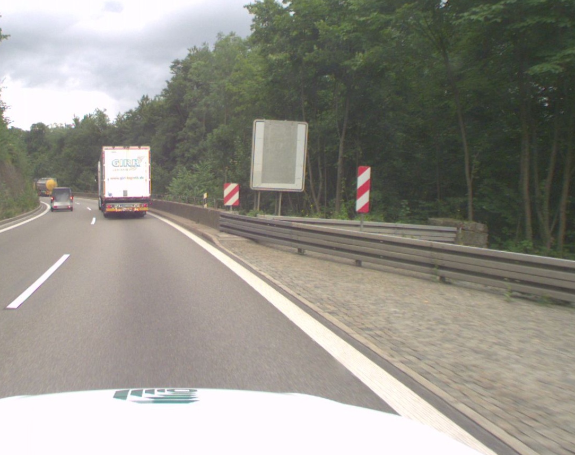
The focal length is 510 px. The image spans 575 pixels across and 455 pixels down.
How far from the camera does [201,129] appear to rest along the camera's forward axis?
5927 cm

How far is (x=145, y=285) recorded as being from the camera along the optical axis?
322 inches

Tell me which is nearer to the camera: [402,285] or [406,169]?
[402,285]

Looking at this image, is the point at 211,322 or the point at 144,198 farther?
the point at 144,198

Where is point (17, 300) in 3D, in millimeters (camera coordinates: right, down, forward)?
(-3891, 1072, 6803)

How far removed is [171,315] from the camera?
21.1 feet

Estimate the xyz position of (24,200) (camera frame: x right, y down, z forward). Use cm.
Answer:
(-1900, -177, 3373)

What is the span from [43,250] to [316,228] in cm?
721

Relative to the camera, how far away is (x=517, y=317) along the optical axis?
26.4ft

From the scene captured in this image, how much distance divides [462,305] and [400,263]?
2.95 m

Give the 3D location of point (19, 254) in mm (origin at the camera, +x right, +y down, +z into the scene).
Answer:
(-6916, 747, 12094)

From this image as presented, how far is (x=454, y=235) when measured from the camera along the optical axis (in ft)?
57.6

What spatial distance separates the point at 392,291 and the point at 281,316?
10.1ft

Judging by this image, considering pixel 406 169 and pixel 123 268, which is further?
pixel 406 169

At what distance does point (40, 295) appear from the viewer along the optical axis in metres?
7.22

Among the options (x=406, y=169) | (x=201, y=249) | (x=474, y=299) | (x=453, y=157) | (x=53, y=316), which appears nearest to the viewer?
(x=53, y=316)

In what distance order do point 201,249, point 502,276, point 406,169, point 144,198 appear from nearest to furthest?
point 502,276 → point 201,249 → point 144,198 → point 406,169

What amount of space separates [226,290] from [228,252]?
4640 mm

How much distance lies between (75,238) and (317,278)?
380 inches

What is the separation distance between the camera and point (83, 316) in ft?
20.0

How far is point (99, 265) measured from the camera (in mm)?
10338

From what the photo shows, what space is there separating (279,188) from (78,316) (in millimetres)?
13758

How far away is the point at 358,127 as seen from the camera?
28.6 metres
